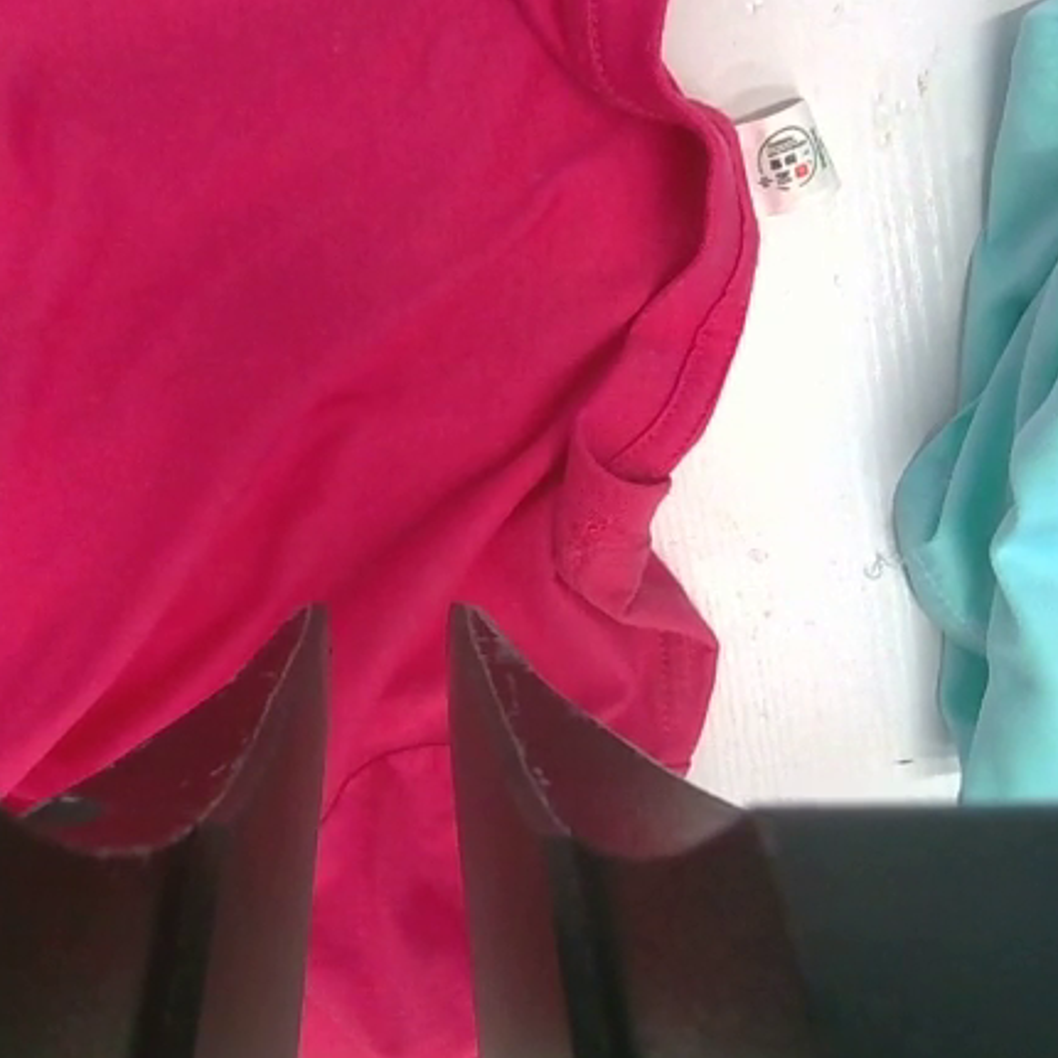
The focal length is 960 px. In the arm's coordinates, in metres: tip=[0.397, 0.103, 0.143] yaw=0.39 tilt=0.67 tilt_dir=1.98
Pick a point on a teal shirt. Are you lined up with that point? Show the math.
Teal shirt: pixel (1039, 508)
Where the gripper would land, going straight down: (398, 486)
Gap right in the image ≈ 0.154 m
Gap up in the image ≈ 0.001 m
Image right, in the arm's axes = (cos(yaw), sin(yaw)) = (cos(0.39), sin(0.39)) = (0.925, 0.380)
Image up, in the arm's axes = (-sin(yaw), cos(yaw)) = (-0.380, 0.925)
Move = gap right × image right + gap up × image up = 0.154 × (0.925, 0.380) + 0.001 × (-0.380, 0.925) = (0.142, 0.059) m
Target = tip + move = (0.397, 0.103) + (0.142, 0.059) = (0.539, 0.162) m
Distance to move = √(0.142² + 0.059²) = 0.154 m
Lined up (within 0.02 m)? 0.154 ≥ 0.02, so no
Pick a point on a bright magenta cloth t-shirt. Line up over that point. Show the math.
Bright magenta cloth t-shirt: pixel (109, 291)
Where the gripper would land, going straight down: (398, 486)
Gap right in the image ≈ -0.077 m
Gap up in the image ≈ 0.053 m
Image right, in the arm's axes = (cos(yaw), sin(yaw)) = (cos(0.39), sin(0.39)) = (0.925, 0.380)
Image up, in the arm's axes = (-sin(yaw), cos(yaw)) = (-0.380, 0.925)
Move = gap right × image right + gap up × image up = -0.077 × (0.925, 0.380) + 0.053 × (-0.380, 0.925) = (-0.091, 0.020) m
Target = tip + move = (0.397, 0.103) + (-0.091, 0.020) = (0.306, 0.123) m
Distance to move = √((-0.091)² + 0.020²) = 0.093 m
Lined up to begin with (within 0.02 m)? 0.093 ≥ 0.02, so no
